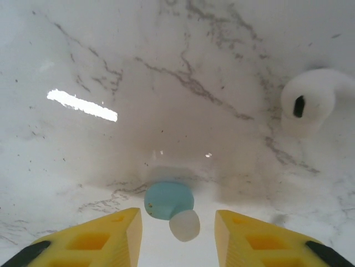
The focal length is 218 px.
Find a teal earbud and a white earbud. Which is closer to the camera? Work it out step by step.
Teal earbud: pixel (166, 201), depth: about 8.9 cm
White earbud: pixel (310, 100), depth: about 6.2 cm
Depths: 6.2 < 8.9
Closer to the camera: white earbud
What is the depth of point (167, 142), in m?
0.088
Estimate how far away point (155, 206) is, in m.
0.089
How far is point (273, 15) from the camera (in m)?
0.065
